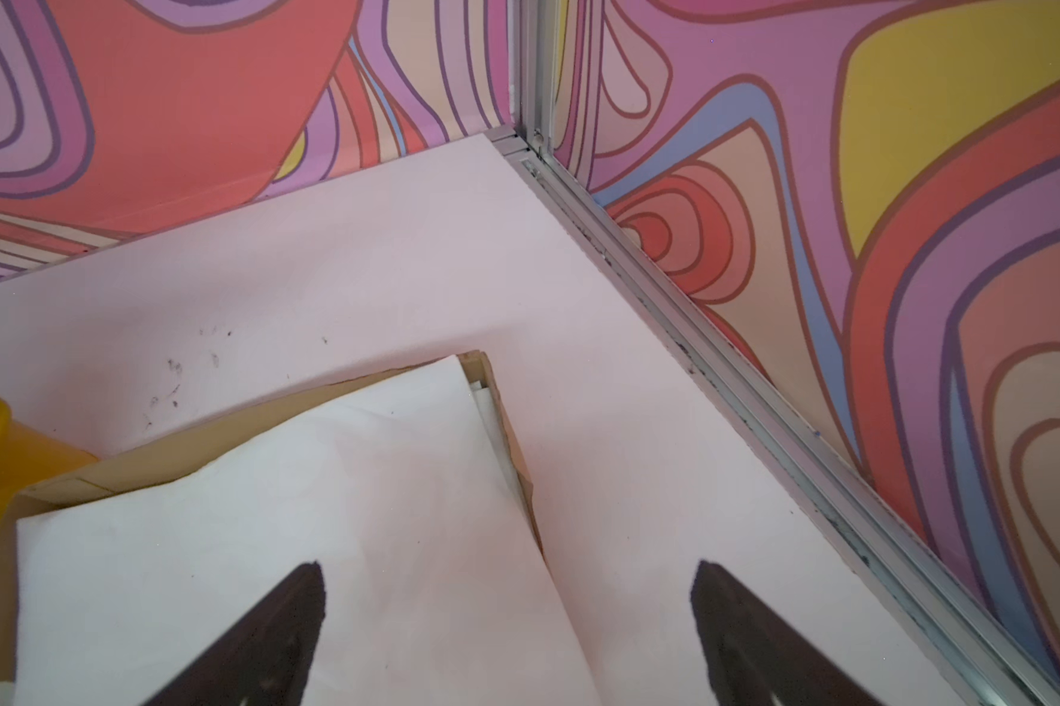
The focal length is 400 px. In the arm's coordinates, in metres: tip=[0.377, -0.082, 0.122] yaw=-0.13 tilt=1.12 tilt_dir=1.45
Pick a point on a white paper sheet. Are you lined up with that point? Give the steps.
White paper sheet: pixel (371, 487)
Going straight down, the gripper lands at: (513, 628)
Gap right in the image ≈ -0.064 m
Gap up in the image ≈ 0.050 m
Image right, in the arm's axes = (cos(yaw), sin(yaw)) = (cos(-0.13), sin(-0.13)) = (0.992, -0.130)
Image up, in the arm's axes = (-sin(yaw), cos(yaw)) = (0.130, 0.992)
Move = gap right * image right + gap up * image up = -0.064 * (0.992, -0.130) + 0.050 * (0.130, 0.992) = (-0.057, 0.058) m
Target = tip + move = (0.377, -0.082) + (-0.057, 0.058) = (0.320, -0.024) m
Length of the move = sqrt((-0.057)^2 + 0.058^2) = 0.081 m
Lined up (within 0.02 m)? 0.081 >= 0.02, so no
